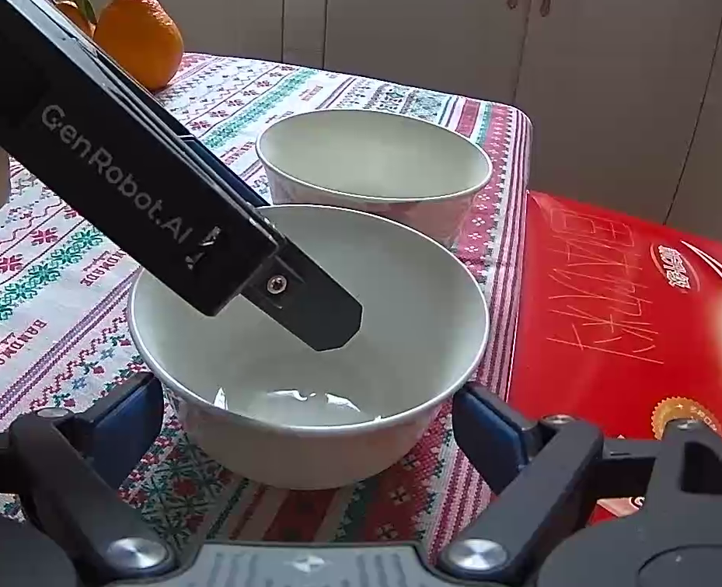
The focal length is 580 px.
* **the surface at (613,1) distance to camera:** 88 centimeters.
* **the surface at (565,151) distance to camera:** 107 centimeters.
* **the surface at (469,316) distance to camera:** 17 centimeters.
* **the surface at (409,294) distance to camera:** 19 centimeters.
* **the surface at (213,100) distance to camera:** 45 centimeters.
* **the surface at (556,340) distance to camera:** 27 centimeters.
